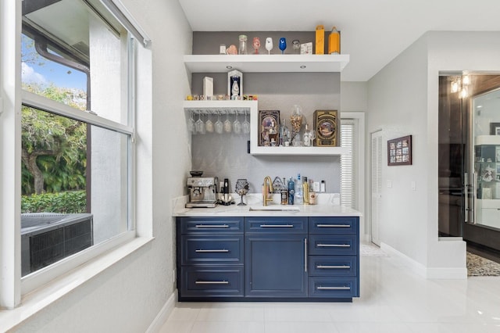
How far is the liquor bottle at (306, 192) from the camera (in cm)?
305.6
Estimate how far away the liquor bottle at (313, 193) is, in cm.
304.5
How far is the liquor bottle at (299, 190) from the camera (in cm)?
310.9
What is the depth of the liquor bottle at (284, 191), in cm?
304.1
